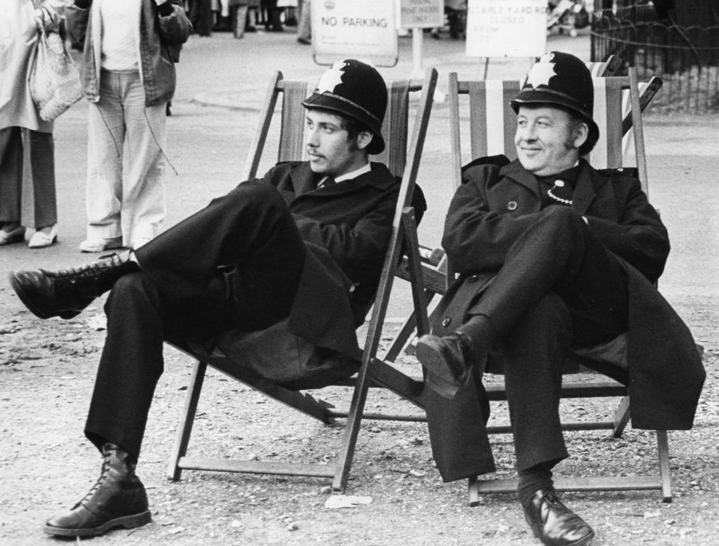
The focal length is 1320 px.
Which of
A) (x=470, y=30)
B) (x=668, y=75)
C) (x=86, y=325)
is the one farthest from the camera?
(x=668, y=75)

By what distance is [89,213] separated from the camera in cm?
795

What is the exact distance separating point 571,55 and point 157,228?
403 cm

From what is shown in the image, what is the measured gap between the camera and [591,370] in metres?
4.23

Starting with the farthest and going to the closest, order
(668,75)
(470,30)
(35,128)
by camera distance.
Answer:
(668,75) > (470,30) > (35,128)

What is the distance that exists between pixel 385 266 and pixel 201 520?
1.03 meters

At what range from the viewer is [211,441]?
15.6 ft

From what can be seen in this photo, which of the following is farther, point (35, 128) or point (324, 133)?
point (35, 128)

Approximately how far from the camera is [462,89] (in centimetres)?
502

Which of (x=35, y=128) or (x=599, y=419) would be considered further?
(x=35, y=128)

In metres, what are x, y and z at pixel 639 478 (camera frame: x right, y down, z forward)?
(0.86, 0.63, 4.07)

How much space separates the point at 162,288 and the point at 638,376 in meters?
1.46

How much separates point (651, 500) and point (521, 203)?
1043 millimetres

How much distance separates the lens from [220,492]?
423cm

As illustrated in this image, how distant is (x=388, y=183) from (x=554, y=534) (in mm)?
1470

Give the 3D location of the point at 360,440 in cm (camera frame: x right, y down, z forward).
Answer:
(0, 60, 475)

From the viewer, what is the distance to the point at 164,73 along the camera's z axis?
761cm

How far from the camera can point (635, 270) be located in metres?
4.05

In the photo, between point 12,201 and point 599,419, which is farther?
point 12,201

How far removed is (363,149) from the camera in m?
4.67

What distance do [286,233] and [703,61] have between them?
36.1ft

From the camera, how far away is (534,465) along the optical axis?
149 inches

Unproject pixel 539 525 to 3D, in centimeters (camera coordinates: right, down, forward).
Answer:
(51, 71, 374)
